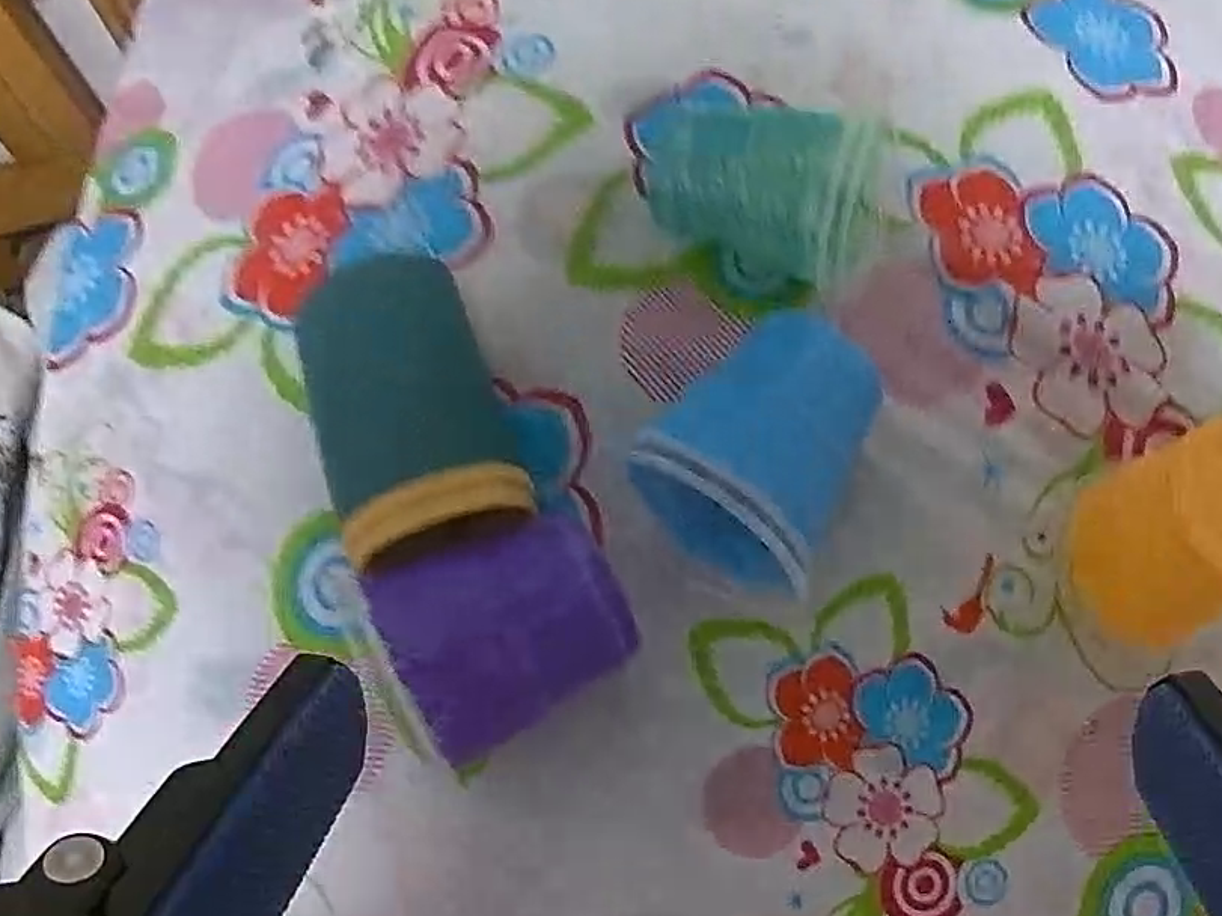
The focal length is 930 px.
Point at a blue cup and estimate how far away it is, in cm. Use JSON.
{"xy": [754, 457], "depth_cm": 27.1}
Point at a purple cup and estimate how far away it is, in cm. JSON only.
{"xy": [517, 622], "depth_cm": 25.5}
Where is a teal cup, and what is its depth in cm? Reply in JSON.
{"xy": [758, 193], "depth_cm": 32.2}
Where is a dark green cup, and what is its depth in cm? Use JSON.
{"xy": [412, 415], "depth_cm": 28.4}
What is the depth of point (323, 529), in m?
0.322
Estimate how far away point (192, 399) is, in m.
0.340
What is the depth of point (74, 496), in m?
0.318
